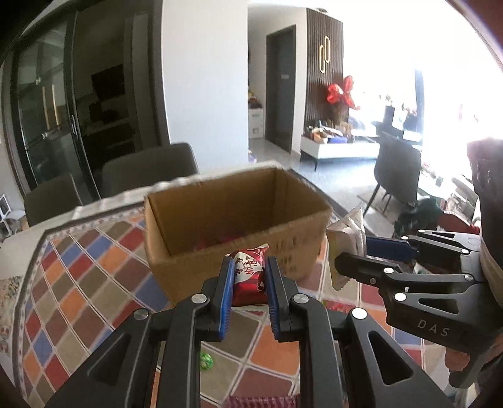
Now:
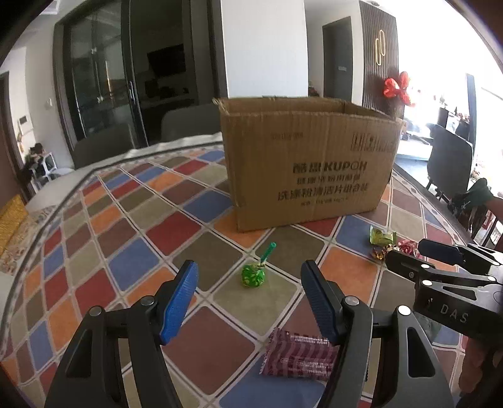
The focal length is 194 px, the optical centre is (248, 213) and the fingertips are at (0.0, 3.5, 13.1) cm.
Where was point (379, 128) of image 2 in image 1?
[300, 230]
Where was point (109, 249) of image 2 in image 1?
[87, 339]
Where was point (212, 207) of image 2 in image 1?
[159, 295]
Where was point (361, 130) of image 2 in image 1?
[279, 240]
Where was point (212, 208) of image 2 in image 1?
[159, 296]
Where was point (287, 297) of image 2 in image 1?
[232, 373]
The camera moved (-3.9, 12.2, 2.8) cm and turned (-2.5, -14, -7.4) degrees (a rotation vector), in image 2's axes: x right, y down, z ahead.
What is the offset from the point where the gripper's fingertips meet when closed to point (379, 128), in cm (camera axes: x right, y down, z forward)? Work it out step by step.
Match in image 1: (300, 230)
Lens distortion: too large to triangulate
Depth ≈ 17.4 cm
Right of the camera ≈ 15.4 cm
Down from the camera ≈ -10.1 cm
From the fingertips = (right, down, depth) − fingertips = (15.4, -10.1, 17.4) − (0.0, 3.5, 13.1) = (15.4, -13.6, 4.3) cm
Between the fingers? no
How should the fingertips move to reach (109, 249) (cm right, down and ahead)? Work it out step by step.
Match in image 1: (87, 339)
Lens distortion: too large to triangulate
Depth ≈ 23.8 cm
Right of the camera ≈ -21.5 cm
Down from the camera ≈ 5.5 cm
From the fingertips = (right, down, depth) − fingertips = (-21.5, 5.5, 23.8) − (0.0, 3.5, 13.1) = (-21.5, 2.0, 10.7) cm
Between the fingers? no
